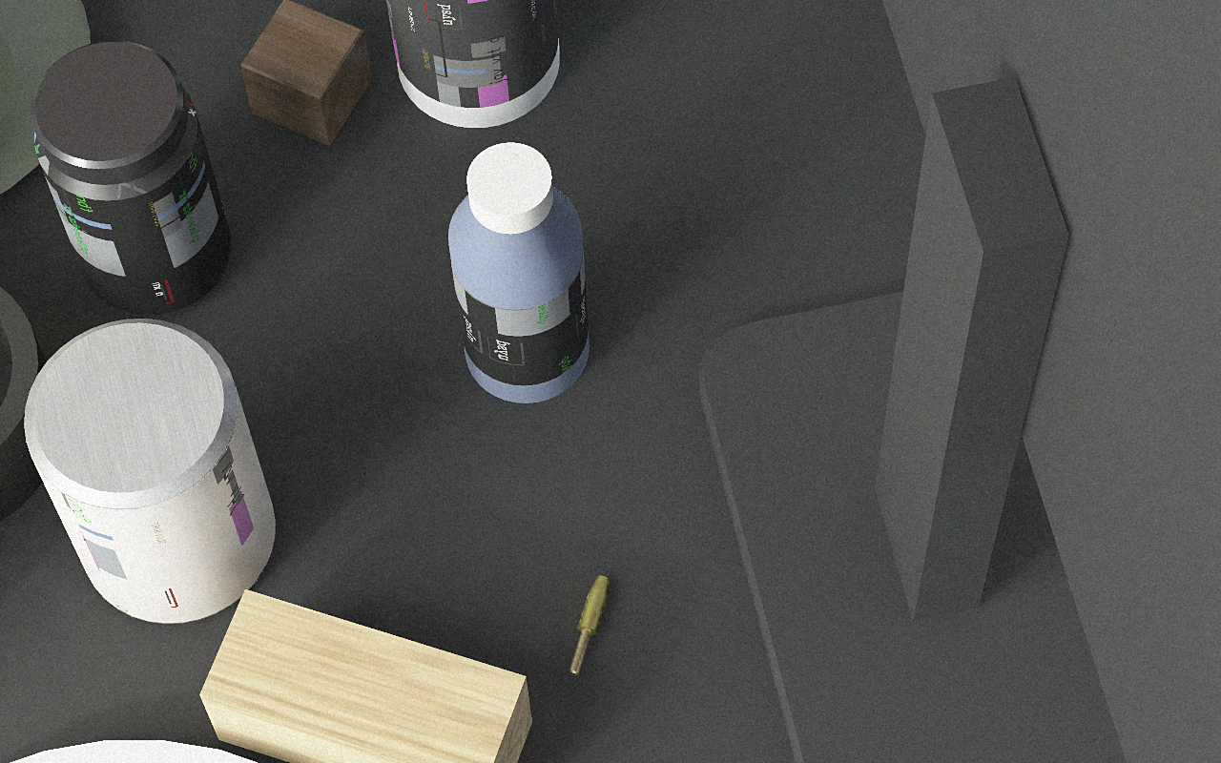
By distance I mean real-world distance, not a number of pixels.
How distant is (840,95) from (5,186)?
34.0cm

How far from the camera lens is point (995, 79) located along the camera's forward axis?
840 millimetres

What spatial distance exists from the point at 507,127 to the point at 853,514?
225 mm

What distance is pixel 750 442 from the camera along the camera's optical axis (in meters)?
1.057

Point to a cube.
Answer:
(307,72)

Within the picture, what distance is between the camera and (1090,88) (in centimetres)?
73.7

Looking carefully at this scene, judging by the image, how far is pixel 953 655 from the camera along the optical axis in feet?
3.330

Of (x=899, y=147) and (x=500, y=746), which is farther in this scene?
(x=899, y=147)

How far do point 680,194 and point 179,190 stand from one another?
0.209 metres

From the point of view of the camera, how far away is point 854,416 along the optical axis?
106.1cm

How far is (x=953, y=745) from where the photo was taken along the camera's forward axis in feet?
3.277

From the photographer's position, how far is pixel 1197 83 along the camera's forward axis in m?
0.645

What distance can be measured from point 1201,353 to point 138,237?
48.3cm

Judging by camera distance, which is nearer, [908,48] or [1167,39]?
[1167,39]

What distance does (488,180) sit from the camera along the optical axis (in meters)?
0.977

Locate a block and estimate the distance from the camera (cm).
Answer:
[357, 693], 97.5 cm

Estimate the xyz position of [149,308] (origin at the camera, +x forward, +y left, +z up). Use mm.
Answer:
(1089, 181, 29)

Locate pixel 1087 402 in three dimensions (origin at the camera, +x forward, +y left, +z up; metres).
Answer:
(0.807, -0.139, -0.006)

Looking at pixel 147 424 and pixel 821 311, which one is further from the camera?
pixel 821 311
